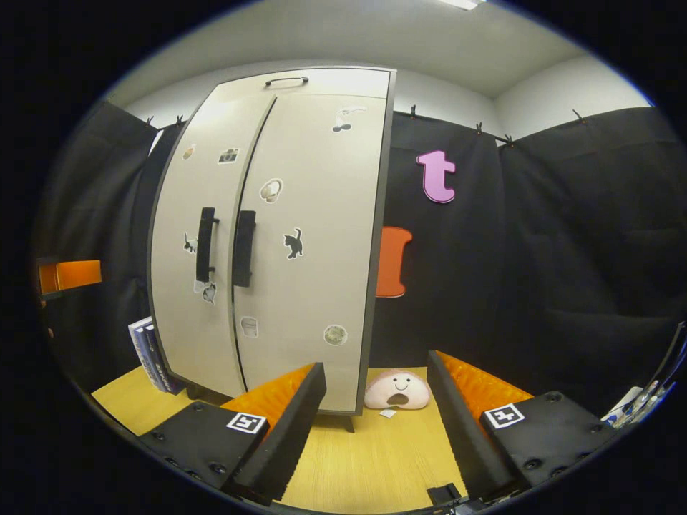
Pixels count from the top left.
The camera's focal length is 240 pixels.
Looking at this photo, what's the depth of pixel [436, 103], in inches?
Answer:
41.6 in.
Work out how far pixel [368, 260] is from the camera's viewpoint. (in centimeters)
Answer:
43.3 cm.
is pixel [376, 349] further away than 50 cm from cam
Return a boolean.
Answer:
True
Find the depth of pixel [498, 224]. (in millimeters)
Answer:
939 mm.
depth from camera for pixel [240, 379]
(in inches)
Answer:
16.5 in.
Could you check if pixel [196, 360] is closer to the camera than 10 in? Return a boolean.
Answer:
False
